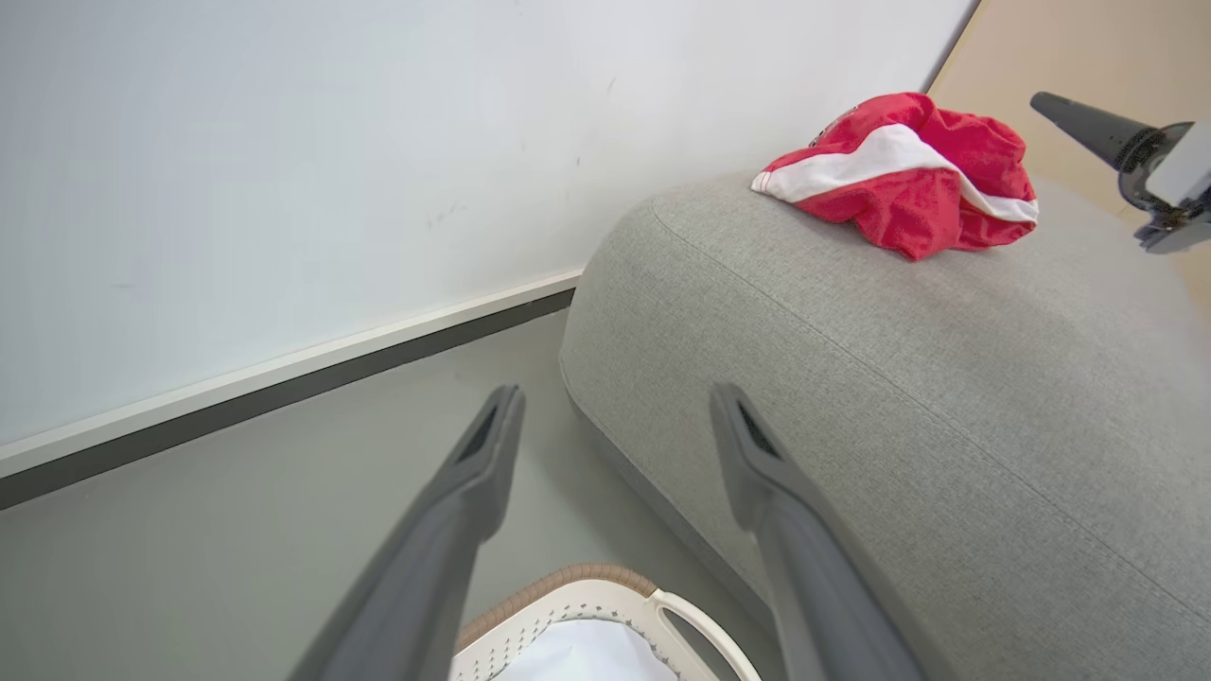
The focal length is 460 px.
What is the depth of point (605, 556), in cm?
50.5
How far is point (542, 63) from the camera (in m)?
0.500
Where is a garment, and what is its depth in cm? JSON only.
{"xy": [910, 168], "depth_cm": 34.0}
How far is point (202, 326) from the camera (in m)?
0.428
